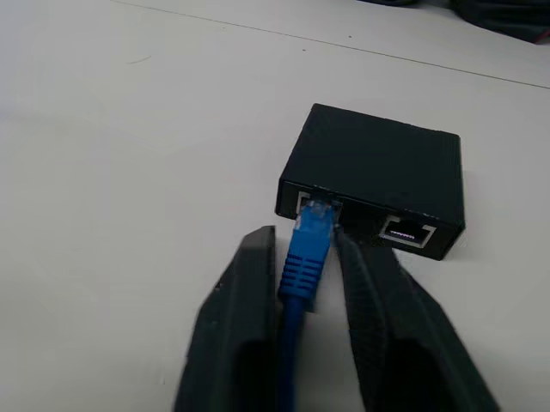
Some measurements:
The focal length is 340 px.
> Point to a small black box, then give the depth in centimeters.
<378, 162>, 11.2 cm
